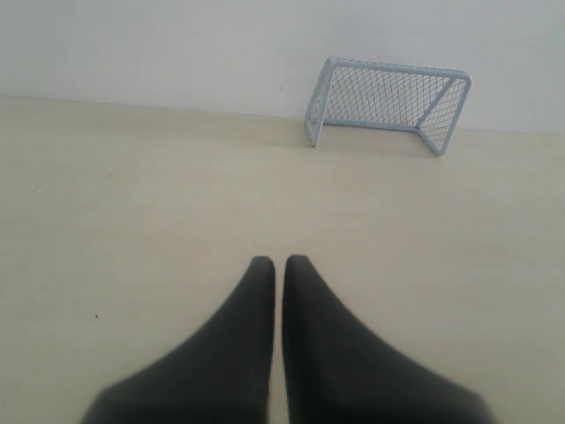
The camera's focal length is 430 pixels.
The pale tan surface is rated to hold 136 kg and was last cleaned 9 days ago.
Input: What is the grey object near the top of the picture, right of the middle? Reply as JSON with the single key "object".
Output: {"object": "toy goal with a net"}
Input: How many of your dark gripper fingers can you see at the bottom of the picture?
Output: You can see two dark gripper fingers.
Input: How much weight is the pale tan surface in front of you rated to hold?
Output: The pale tan surface is rated to hold 136 kg.
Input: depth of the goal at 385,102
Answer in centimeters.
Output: 68
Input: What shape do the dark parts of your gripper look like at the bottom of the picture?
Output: They look roughly triangular, narrowing to a point toward the top.
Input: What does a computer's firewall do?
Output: A firewall monitors network traffic and blocks connections that its rules don't allow.
